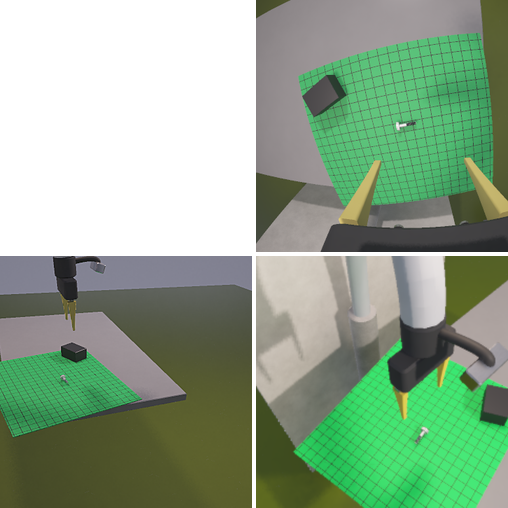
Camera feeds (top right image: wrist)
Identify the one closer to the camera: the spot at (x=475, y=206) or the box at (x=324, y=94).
The box at (x=324, y=94).
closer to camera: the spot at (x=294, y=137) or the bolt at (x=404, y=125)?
The bolt at (x=404, y=125).
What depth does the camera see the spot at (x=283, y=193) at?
182.2 cm.
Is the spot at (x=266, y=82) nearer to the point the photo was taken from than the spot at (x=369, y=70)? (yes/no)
No.
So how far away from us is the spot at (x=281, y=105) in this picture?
42.6 cm.
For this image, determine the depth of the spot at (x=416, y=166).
38.9 cm.
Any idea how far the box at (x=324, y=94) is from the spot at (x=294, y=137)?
19.4 cm.
